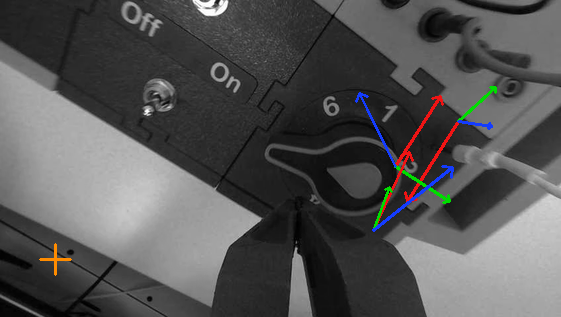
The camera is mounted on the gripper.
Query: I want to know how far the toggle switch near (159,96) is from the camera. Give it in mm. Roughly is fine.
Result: 138 mm.
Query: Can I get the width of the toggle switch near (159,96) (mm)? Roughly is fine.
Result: 16 mm.
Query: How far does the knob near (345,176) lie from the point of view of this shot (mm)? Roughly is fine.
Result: 129 mm.
